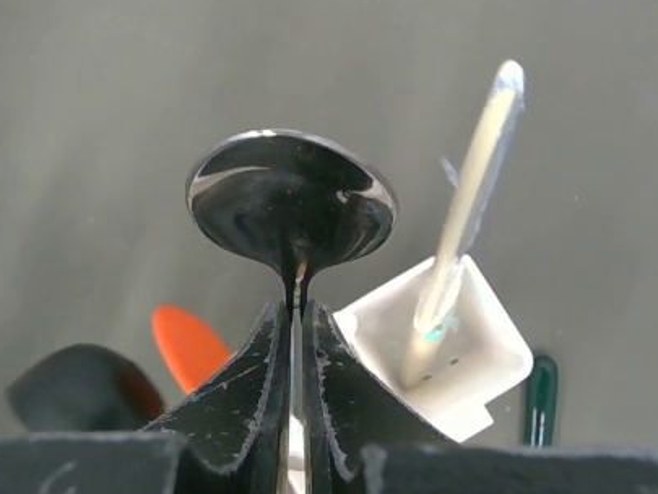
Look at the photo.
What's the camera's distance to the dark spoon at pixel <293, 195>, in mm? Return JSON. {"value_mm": 139}
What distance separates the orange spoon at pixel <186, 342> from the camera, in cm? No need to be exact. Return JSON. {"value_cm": 19}
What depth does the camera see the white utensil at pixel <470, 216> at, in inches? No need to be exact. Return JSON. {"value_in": 6}
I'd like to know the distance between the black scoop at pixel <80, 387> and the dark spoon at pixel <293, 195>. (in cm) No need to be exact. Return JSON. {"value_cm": 9}
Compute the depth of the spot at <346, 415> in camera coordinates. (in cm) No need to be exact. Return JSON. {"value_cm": 8}
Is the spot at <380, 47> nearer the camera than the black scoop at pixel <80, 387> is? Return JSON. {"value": false}
